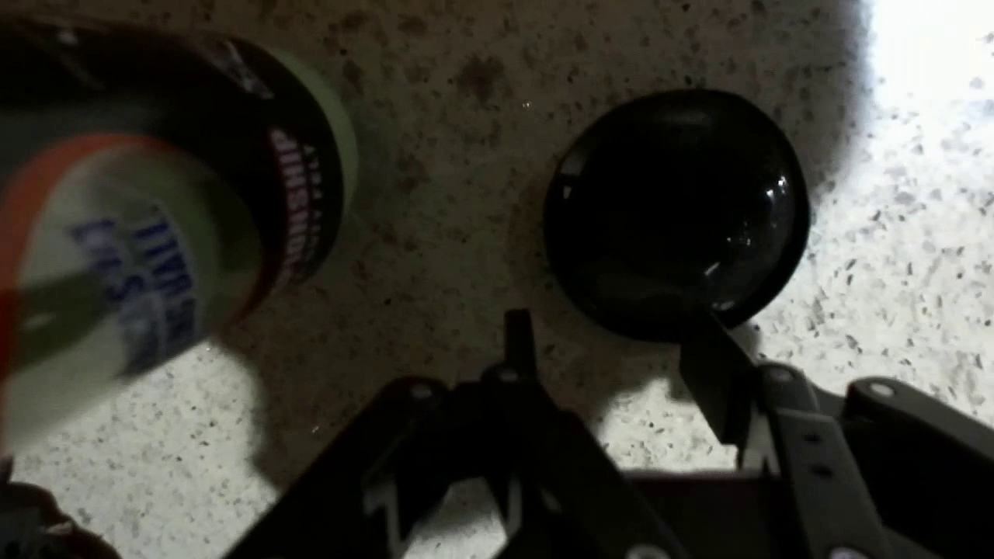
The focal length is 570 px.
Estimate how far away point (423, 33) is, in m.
0.178
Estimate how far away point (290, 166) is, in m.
0.134
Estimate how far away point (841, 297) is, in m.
0.175
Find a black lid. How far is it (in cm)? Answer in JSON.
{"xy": [678, 220], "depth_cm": 16.0}
